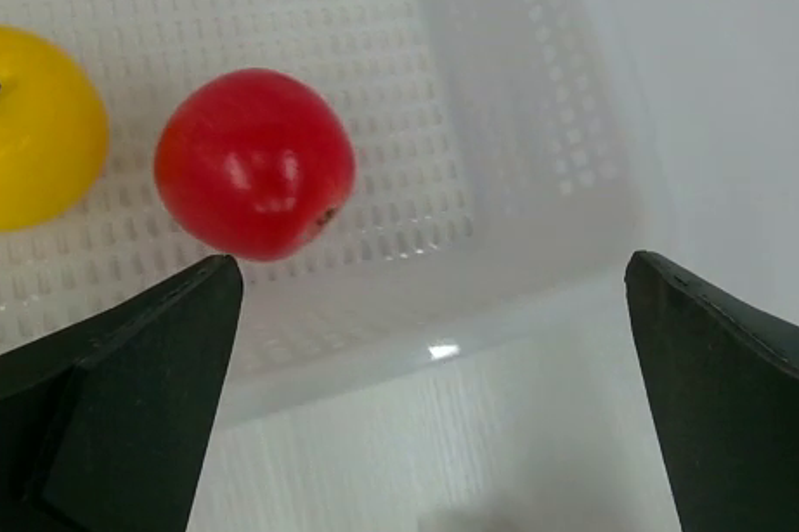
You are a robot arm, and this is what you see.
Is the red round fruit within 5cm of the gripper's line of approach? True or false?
false
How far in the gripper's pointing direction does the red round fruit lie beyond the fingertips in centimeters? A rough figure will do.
approx. 9cm
